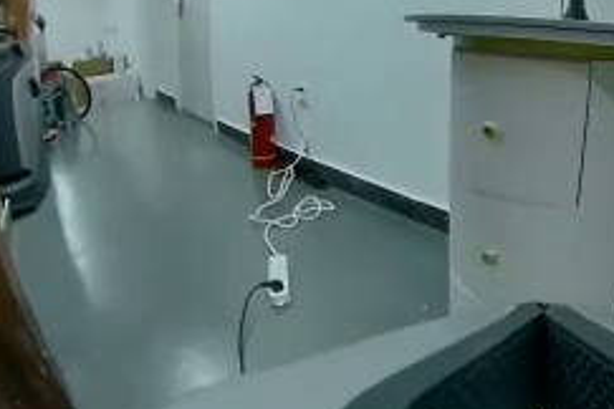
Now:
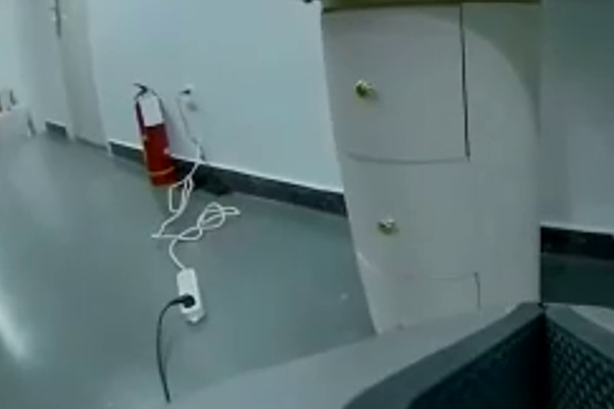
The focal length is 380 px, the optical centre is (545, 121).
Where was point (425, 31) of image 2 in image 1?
[554, 84]
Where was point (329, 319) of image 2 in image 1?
[408, 326]
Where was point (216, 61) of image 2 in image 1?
[333, 67]
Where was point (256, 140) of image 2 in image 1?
[361, 143]
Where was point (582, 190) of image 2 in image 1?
out of view
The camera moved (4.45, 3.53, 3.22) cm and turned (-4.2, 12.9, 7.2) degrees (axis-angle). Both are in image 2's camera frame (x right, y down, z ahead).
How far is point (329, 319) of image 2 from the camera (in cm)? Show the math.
Same point in image 1: (408, 326)
Lens distortion: too large to triangulate
Depth ≈ 79.7 cm
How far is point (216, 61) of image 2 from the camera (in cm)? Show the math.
Same point in image 1: (333, 67)
Lens distortion: too large to triangulate
Depth ≈ 122.6 cm
